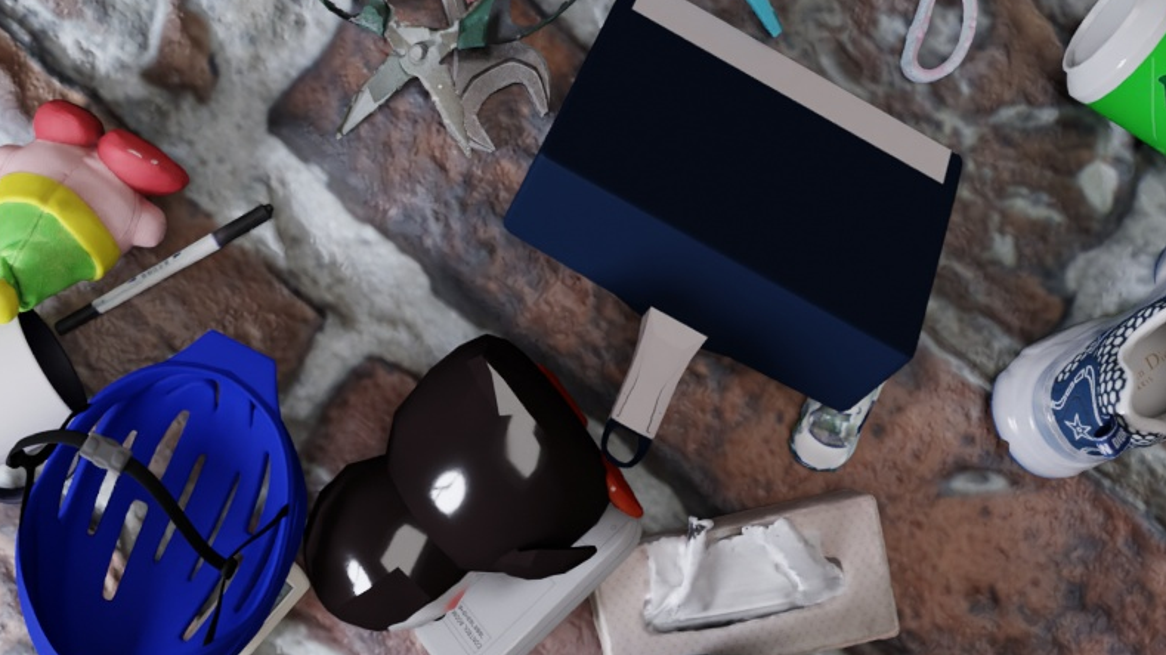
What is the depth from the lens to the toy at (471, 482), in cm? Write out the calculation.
Edge pixels: (332, 614), (574, 402)
Actual size parallel to the image plane ≈ 18.5 cm
Size in the image = √((574 − 332)² + (614 − 402)²) = 322 px
Focal length ≈ 1360 px
Distance = focal length × actual size / size in the image = 1360 × 18.5 / 322 = 78.1 cm
